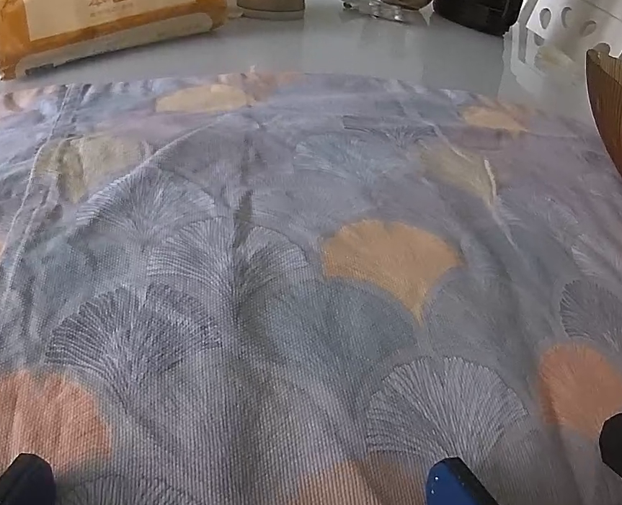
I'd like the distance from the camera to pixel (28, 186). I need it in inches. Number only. 6.8
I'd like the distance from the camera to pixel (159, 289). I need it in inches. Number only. 5.5
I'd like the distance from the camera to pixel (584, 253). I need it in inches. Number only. 7.8
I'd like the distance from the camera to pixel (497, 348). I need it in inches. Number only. 5.7
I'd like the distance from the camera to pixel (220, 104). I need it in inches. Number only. 9.5
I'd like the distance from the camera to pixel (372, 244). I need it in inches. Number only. 6.8
